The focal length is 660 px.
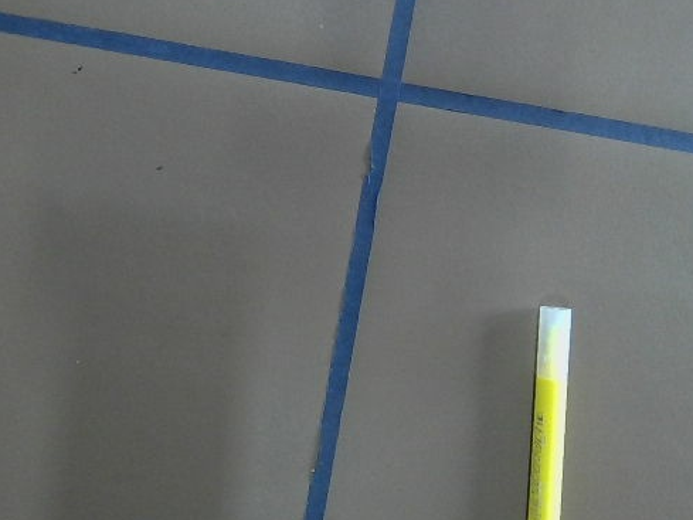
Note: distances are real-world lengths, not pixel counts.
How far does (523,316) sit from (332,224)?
0.364 ft

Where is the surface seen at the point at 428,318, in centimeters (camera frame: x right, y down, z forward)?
(4.3, 3.0, 34.3)

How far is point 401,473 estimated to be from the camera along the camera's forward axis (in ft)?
1.14

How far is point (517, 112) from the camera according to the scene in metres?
0.34

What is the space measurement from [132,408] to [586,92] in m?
0.29

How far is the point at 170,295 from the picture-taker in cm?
33.8

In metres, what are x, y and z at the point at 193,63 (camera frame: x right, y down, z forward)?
(-0.079, -0.102, 0.334)

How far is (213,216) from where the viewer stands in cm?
33.7

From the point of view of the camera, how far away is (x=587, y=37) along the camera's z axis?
1.116 ft

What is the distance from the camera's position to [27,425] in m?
0.34

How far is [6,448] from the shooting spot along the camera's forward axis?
0.34 metres

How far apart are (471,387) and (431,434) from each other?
3.2 cm

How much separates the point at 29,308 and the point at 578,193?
0.29 m

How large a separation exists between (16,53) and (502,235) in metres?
0.27

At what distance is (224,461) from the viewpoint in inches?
13.49

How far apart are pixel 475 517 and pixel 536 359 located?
8.9 centimetres

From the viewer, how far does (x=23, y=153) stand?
0.33 metres

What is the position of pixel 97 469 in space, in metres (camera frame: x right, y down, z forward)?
(-0.128, 0.108, 0.341)
